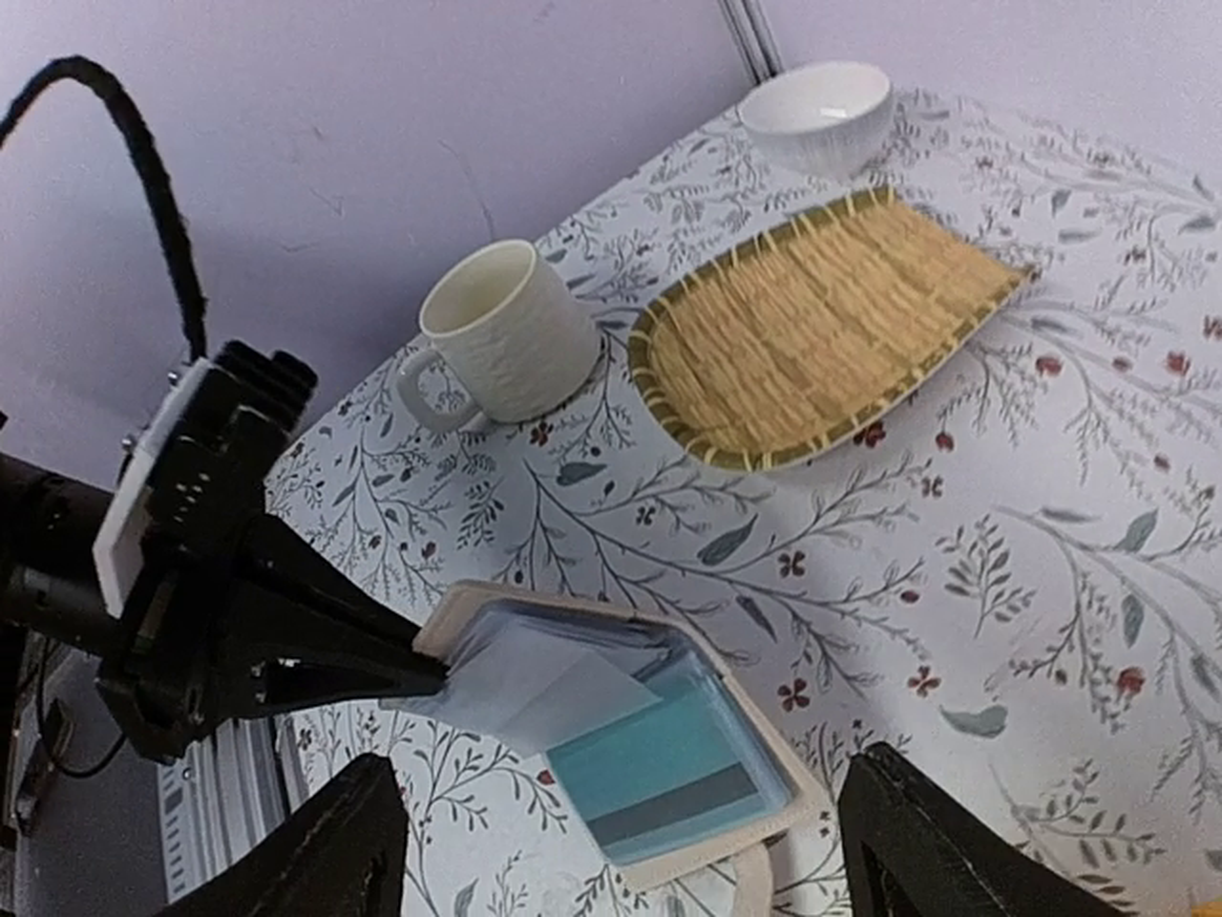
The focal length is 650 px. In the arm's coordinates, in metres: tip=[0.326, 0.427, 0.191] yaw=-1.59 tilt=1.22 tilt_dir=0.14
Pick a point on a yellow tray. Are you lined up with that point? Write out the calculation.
Yellow tray: pixel (791, 339)
Spot straight below the gripper: (806, 864)
Gap right in the image ≈ 0.046 m, ignoring height (the point only appears left of the landing spot because of the viewpoint)
Gap up in the image ≈ 0.269 m
Image right, in the arm's axes = (cos(yaw), sin(yaw)) = (cos(-1.59), sin(-1.59)) = (-0.019, -1.000)
Image up, in the arm's axes = (-sin(yaw), cos(yaw)) = (1.000, -0.019)
Move = gap right × image right + gap up × image up = 0.046 × (-0.019, -1.000) + 0.269 × (1.000, -0.019) = (0.268, -0.051) m
Goal = tip + move = (0.326, 0.427) + (0.268, -0.051) = (0.594, 0.376) m
Length of the move = √(0.268² + (-0.051)²) = 0.273 m
Lined up (within 0.02 m)? 0.273 ≥ 0.02, so no
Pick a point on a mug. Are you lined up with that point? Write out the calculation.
Mug: pixel (503, 319)
Spot straight below the gripper: (806, 864)
Gap right in the image ≈ -0.107 m
Gap up in the image ≈ 0.289 m
Image right, in the arm's axes = (cos(yaw), sin(yaw)) = (cos(-1.59), sin(-1.59)) = (-0.019, -1.000)
Image up, in the arm's axes = (-sin(yaw), cos(yaw)) = (1.000, -0.019)
Move = gap right × image right + gap up × image up = -0.107 × (-0.019, -1.000) + 0.289 × (1.000, -0.019) = (0.291, 0.102) m
Goal = tip + move = (0.326, 0.427) + (0.291, 0.102) = (0.617, 0.529) m
Length of the move = √(0.291² + 0.102²) = 0.308 m
Lined up (within 0.02 m)? 0.308 ≥ 0.02, so no
